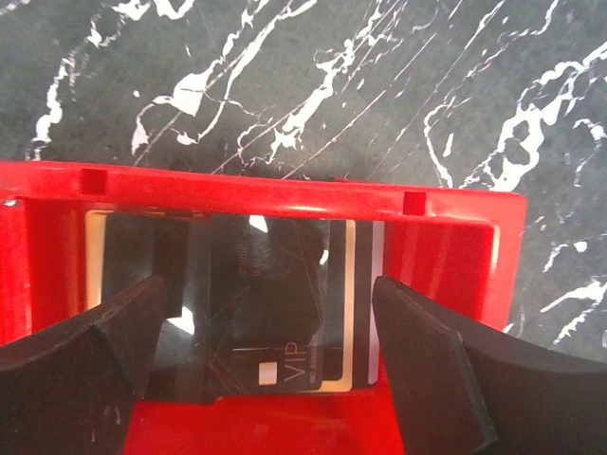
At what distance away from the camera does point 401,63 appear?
19.4 centimetres

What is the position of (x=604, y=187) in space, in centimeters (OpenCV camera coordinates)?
(15.3, -2.1, 22.0)

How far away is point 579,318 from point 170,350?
0.213 metres

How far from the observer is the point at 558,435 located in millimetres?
55

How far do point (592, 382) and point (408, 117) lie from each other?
0.166 m

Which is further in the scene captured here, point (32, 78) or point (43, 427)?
point (32, 78)

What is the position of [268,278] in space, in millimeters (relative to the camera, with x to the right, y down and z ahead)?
(-16, 23, 187)

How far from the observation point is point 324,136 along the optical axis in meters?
0.193

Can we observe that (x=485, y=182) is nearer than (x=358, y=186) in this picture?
No

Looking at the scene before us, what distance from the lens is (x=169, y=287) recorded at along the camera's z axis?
180 mm

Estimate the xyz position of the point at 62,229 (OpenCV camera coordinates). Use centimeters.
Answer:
(-9.3, 0.1, 15.1)

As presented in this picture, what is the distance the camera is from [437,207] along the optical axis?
0.121 m

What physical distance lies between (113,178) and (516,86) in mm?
189

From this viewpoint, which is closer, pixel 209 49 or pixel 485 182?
pixel 209 49

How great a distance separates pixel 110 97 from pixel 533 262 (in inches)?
8.70

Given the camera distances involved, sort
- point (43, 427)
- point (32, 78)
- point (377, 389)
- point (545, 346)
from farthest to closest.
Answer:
point (545, 346), point (377, 389), point (32, 78), point (43, 427)

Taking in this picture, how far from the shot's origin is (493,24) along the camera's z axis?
0.198 m

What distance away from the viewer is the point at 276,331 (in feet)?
0.626

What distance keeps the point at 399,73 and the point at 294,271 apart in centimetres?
10.4

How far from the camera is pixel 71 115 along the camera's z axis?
0.566ft

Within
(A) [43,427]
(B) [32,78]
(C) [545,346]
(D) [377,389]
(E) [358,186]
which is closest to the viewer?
(A) [43,427]

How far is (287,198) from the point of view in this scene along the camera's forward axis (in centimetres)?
11.5

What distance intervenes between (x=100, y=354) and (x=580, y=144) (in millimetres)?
233
